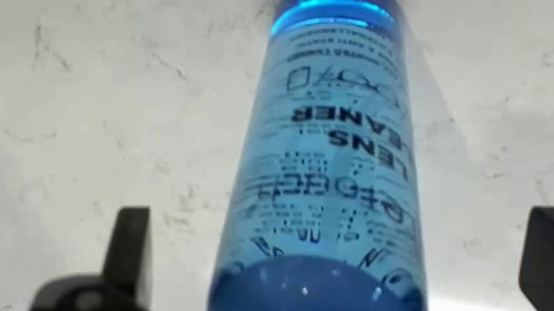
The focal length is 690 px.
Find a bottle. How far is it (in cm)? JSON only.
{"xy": [319, 277], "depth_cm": 12.9}
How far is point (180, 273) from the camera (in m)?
0.326
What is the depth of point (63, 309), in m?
0.113
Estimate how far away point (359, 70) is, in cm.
18.8
